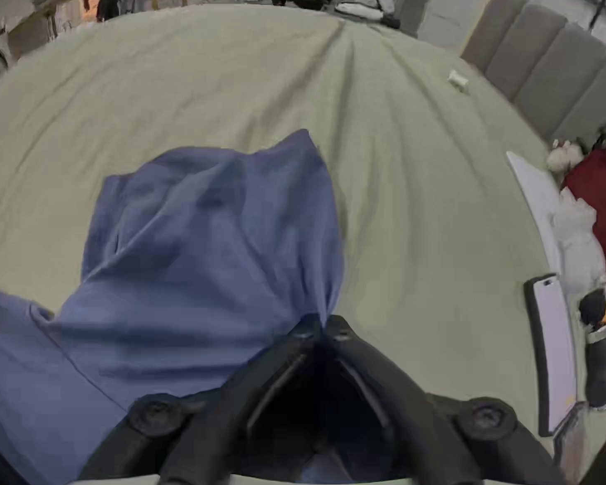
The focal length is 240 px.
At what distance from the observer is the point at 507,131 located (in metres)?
0.290

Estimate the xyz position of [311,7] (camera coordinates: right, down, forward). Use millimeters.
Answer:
(18, -2941, 1973)

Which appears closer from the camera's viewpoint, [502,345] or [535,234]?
[502,345]

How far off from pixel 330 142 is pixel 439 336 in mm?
170

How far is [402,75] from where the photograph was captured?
0.973 ft

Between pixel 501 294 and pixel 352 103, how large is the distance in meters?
0.239

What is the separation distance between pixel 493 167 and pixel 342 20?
2.033ft

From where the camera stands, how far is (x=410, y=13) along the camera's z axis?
1667mm

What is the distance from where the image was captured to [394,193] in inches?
6.76

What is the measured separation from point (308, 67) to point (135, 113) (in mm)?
221

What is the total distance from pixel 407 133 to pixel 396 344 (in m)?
0.205

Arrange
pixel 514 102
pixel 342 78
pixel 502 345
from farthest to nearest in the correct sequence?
pixel 514 102
pixel 342 78
pixel 502 345

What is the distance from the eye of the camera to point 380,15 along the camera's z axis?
1.486 metres

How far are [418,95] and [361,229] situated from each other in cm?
26.5

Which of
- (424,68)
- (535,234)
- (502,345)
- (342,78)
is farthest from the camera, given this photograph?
(424,68)

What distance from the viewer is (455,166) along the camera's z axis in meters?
0.204

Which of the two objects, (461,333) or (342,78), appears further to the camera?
(342,78)

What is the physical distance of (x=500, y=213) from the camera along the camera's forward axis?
18.5 centimetres

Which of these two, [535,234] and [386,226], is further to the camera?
[535,234]

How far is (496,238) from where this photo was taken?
17.0 cm

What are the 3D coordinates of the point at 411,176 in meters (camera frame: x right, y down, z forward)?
(0.094, -0.056, 0.184)

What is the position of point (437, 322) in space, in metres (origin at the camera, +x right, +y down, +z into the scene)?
(0.085, 0.054, 0.131)

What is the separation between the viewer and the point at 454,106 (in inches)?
10.93
